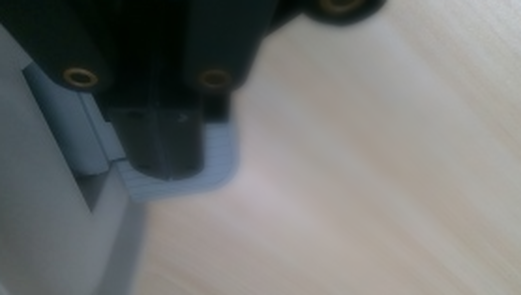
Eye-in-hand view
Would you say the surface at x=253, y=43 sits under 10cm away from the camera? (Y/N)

Y

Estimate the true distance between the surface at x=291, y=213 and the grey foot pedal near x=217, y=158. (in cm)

approximately 4.1cm

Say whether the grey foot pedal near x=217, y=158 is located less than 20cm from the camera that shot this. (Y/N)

Y

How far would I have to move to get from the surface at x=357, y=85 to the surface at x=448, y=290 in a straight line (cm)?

approximately 9.9cm

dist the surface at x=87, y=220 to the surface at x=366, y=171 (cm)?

approximately 8.7cm

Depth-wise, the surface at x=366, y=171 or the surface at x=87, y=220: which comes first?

the surface at x=87, y=220

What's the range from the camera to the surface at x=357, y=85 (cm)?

approximately 12.1cm

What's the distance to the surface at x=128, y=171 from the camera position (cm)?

approximately 10.8cm

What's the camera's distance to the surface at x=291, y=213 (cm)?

approximately 14.5cm

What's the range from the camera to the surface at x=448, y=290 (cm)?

approximately 16.7cm

